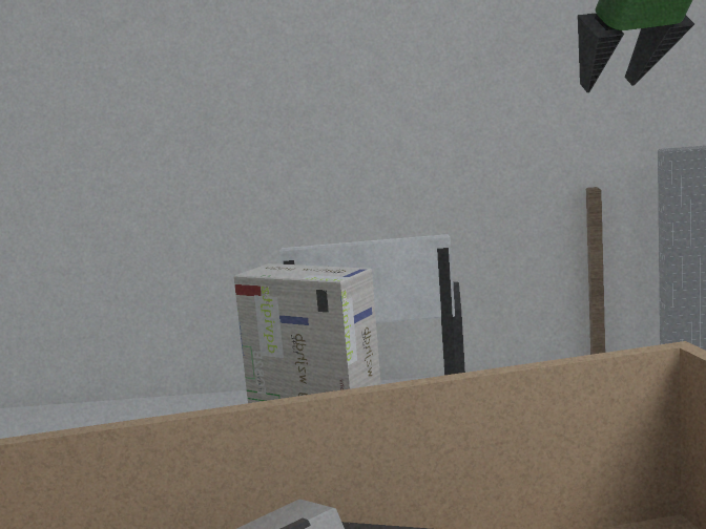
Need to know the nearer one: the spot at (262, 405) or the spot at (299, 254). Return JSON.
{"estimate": "spot at (262, 405)"}
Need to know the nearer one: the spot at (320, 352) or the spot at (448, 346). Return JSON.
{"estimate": "spot at (320, 352)"}
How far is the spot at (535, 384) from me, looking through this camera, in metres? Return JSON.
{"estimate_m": 0.556}
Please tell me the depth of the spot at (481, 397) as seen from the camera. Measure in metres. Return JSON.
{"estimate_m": 0.550}
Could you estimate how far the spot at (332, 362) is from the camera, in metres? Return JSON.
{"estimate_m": 0.582}
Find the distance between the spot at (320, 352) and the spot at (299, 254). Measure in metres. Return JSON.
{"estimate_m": 1.566}
